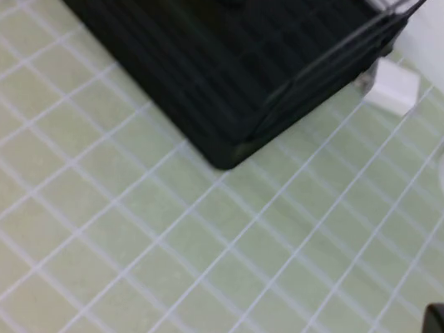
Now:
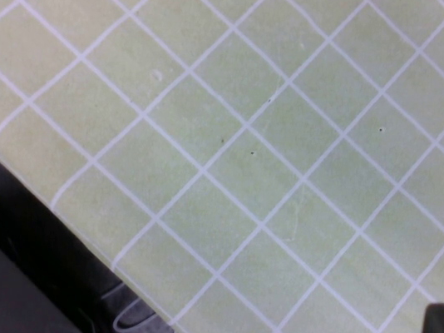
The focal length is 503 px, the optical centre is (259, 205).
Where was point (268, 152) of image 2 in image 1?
out of view
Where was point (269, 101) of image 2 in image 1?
out of view
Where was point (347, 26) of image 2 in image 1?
[182, 302]
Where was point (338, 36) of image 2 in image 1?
[174, 311]
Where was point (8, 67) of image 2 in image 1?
out of view
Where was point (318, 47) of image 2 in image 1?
[157, 322]
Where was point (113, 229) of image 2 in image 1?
out of view
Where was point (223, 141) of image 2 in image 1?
out of view
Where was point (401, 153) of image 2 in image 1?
out of view
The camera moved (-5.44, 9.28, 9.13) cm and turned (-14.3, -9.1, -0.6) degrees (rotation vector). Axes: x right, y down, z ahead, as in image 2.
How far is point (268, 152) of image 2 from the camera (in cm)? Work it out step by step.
Same point in image 1: out of view, so can't triangulate
Depth ≈ 31.6 cm
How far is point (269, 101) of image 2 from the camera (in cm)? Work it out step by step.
Same point in image 1: out of view, so can't triangulate
Depth ≈ 32.0 cm
